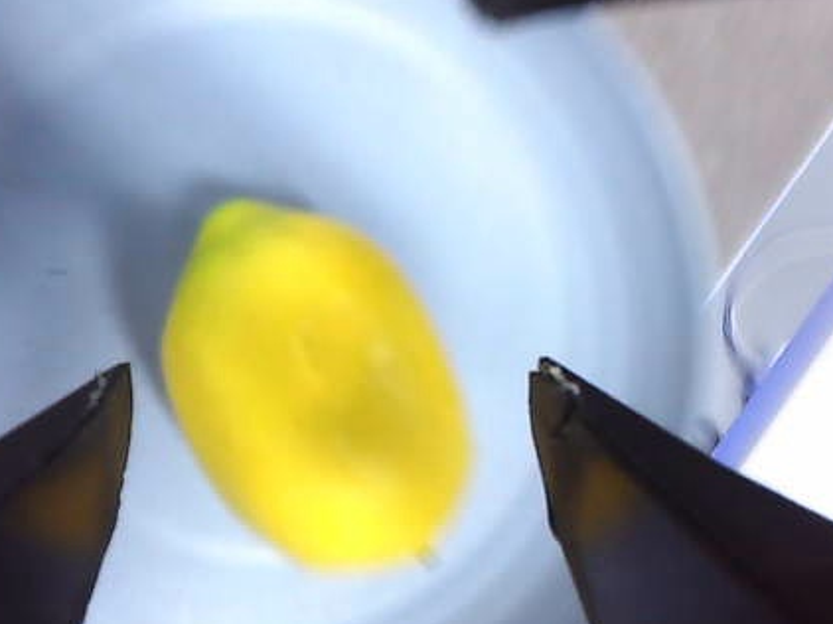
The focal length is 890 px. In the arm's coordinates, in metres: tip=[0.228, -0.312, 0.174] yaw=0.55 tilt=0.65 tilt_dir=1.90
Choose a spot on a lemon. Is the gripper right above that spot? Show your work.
Lemon: at (316, 405)
Where the gripper would land: (278, 442)
Error right in the image ≈ 0.009 m
Error up in the image ≈ 0.009 m
Image right, in the arm's axes = (cos(yaw), sin(yaw)) = (cos(0.55), sin(0.55)) = (0.853, 0.523)
Image up, in the arm's axes = (-sin(yaw), cos(yaw)) = (-0.523, 0.853)
Move = error right · image right + error up · image up = 0.009 · (0.853, 0.523) + 0.009 · (-0.523, 0.853) = (0.003, 0.012) m
New position = tip + move = (0.228, -0.312) + (0.003, 0.012) = (0.231, -0.300) m
Length of the move = √(0.003² + 0.012²) = 0.012 m
Lined up (within 0.02 m)? 0.012 < 0.02, so yes
